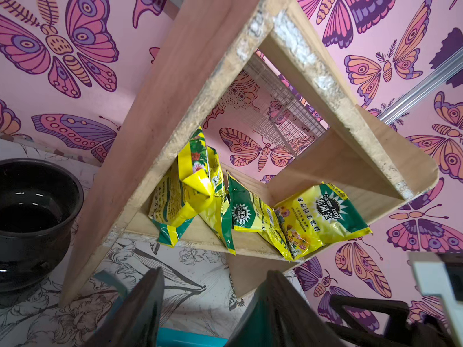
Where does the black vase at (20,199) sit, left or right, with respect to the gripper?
Left.
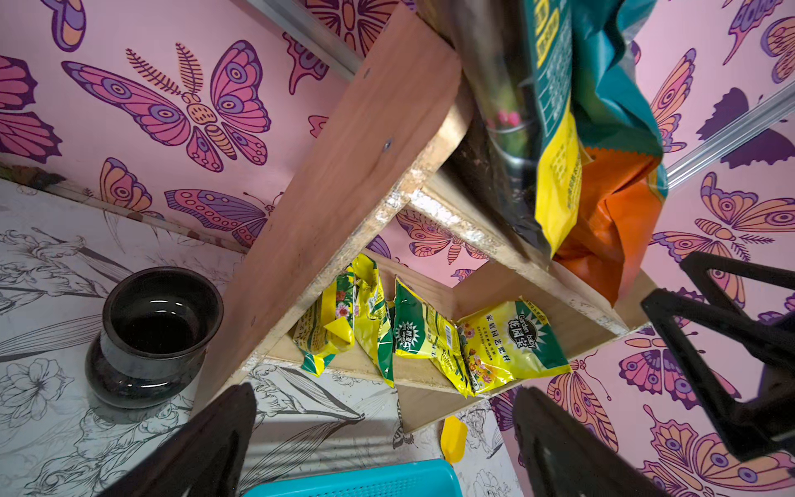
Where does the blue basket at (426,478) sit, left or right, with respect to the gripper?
Right.
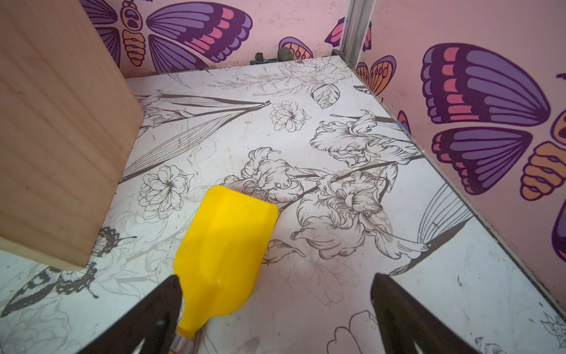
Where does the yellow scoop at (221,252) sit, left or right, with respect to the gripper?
Left.
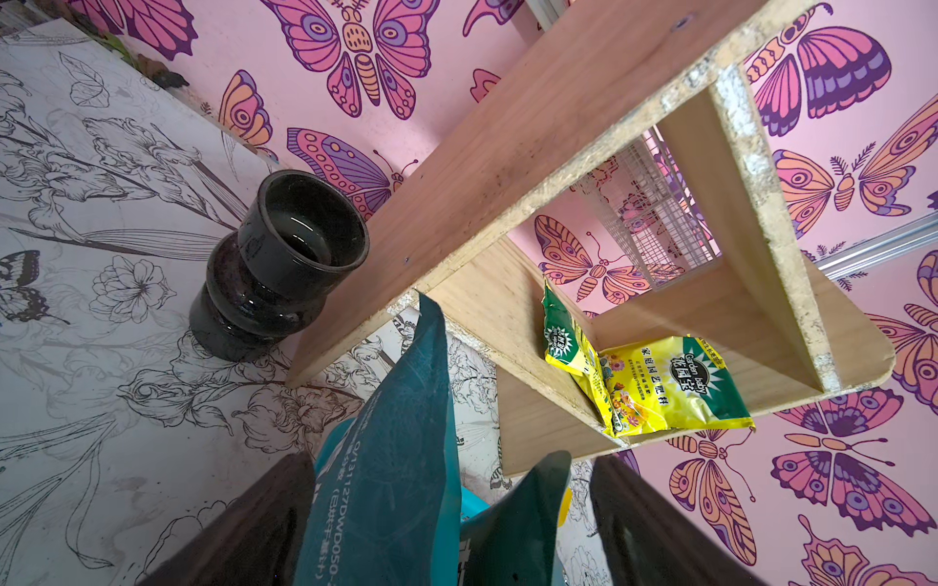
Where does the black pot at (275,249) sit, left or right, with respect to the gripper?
Left.
